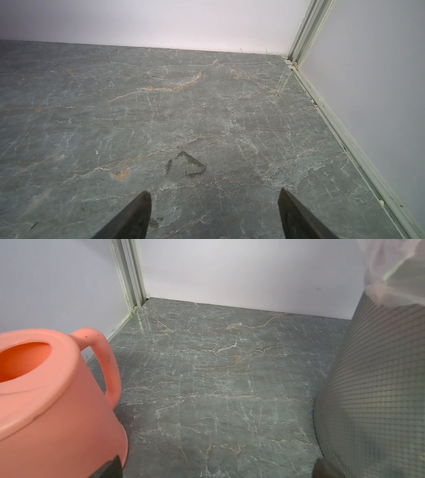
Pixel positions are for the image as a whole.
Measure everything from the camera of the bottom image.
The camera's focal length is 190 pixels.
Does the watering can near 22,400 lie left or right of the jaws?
Left
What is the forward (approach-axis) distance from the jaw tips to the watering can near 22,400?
Approx. 1 inch
